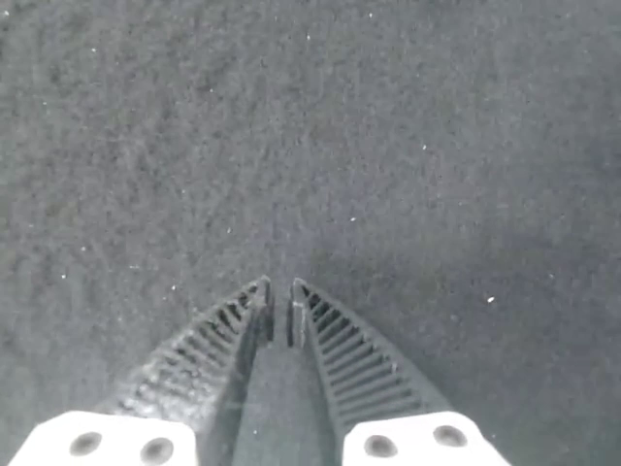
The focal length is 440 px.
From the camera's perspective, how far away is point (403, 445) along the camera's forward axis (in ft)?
0.236

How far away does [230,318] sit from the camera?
0.106m

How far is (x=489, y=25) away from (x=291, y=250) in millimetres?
101

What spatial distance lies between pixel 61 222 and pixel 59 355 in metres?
0.043

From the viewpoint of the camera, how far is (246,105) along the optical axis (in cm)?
14.4

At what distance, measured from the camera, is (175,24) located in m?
0.154

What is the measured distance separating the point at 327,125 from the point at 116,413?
0.100m

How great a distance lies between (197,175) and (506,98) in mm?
106

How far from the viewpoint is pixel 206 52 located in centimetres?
15.3

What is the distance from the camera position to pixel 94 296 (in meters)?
0.141

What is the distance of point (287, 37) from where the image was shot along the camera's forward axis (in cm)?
14.9

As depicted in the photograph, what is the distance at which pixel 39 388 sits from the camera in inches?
5.49

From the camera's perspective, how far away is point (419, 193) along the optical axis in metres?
0.140

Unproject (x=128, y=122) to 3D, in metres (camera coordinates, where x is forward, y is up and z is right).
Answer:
(0.153, 0.036, -0.061)

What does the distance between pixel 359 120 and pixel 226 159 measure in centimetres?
4.5

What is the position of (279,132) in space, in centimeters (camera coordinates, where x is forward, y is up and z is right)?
(14.3, 3.1, -0.8)

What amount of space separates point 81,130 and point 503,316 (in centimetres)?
15.2

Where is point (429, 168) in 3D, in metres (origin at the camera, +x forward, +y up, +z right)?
(0.141, 0.019, 0.040)
